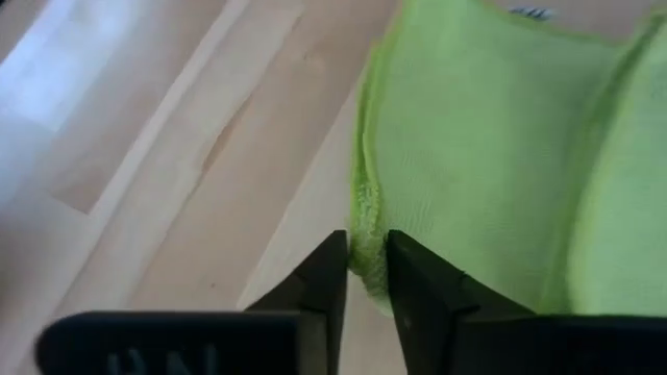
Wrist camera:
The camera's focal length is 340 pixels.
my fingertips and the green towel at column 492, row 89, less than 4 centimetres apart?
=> no
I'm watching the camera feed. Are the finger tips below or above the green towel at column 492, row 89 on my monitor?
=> below
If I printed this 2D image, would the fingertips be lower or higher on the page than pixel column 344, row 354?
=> higher
